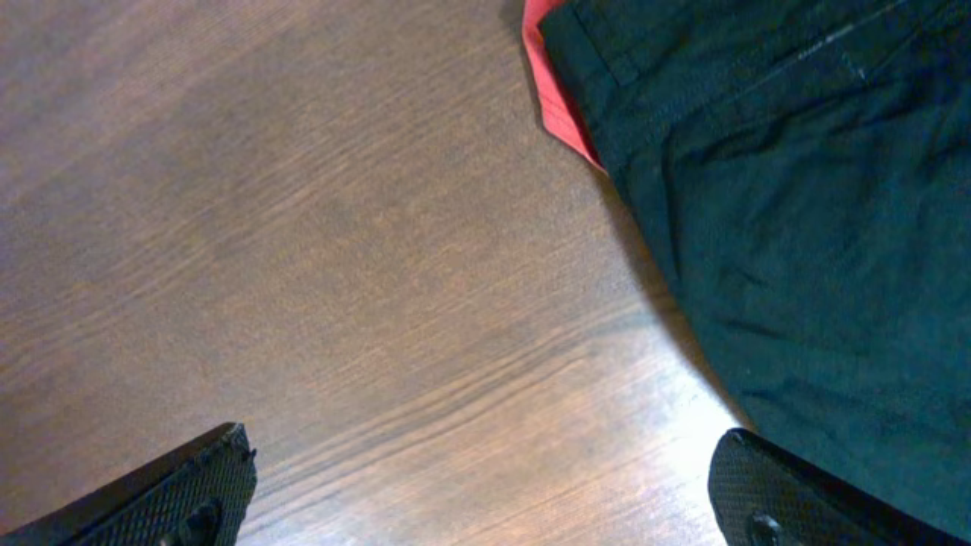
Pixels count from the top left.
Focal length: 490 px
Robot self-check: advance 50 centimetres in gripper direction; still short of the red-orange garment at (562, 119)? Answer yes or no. No.
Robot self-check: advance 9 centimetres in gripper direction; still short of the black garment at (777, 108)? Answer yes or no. Yes.
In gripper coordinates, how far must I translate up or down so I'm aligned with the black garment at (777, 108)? Up 4.2 centimetres.
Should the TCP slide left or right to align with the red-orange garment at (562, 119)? right
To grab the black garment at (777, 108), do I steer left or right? right
